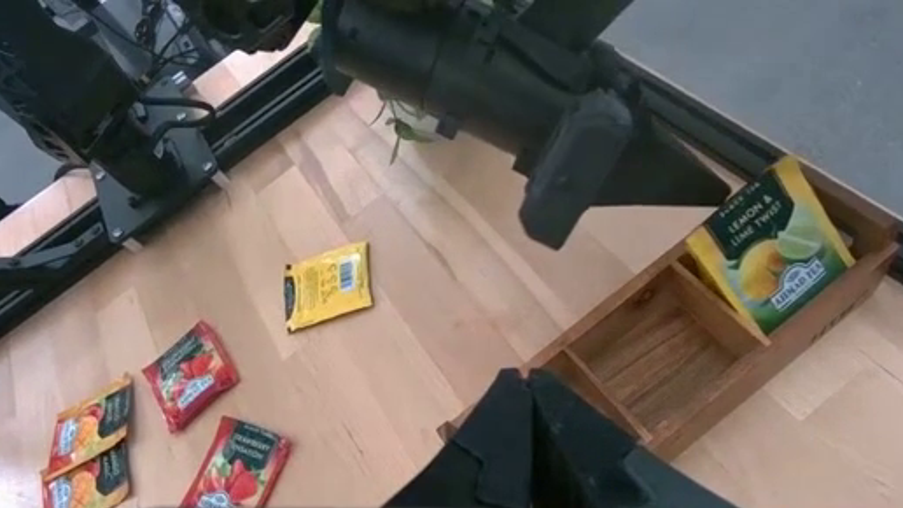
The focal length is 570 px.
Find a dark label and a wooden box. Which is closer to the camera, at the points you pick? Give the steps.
Dark label: at (748, 219), depth ≈ 29.9 cm
Wooden box: at (662, 358), depth ≈ 33.5 cm
Compare the depths: 29.9 < 33.5
Closer: dark label
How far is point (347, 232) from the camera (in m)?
0.477
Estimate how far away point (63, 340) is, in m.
0.528
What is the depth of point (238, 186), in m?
0.555
